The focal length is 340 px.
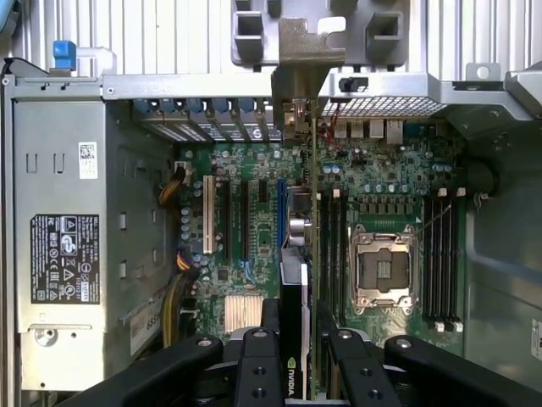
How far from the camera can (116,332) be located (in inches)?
10.09

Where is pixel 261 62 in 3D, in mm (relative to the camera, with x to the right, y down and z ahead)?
(-12, -169, 390)

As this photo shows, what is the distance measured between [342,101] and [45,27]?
0.381 meters

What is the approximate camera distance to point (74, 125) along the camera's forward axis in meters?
0.233

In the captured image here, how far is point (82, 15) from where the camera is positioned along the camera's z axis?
0.393 metres

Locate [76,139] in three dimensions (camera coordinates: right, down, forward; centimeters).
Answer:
(-13.7, -4.7, 23.4)

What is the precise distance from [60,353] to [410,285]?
13.23 inches

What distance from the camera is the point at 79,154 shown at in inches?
9.22

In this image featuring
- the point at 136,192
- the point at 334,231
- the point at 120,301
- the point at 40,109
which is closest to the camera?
the point at 40,109

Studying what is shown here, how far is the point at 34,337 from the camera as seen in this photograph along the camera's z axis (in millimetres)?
241

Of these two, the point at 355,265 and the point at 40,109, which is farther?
the point at 355,265

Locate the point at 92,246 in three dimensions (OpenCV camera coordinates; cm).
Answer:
(-12.7, 2.8, 23.6)

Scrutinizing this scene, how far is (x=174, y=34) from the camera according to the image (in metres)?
0.393

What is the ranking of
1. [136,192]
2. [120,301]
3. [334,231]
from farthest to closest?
[334,231] > [136,192] > [120,301]

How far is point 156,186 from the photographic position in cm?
32.8

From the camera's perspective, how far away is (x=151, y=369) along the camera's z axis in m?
0.091

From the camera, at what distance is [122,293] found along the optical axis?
262mm

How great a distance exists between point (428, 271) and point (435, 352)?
298 millimetres

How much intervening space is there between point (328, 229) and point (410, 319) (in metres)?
0.138

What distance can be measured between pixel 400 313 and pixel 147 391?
0.346 meters

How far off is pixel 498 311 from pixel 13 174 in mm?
429

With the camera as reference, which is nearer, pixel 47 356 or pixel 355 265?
pixel 47 356

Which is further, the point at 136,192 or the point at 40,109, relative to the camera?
the point at 136,192
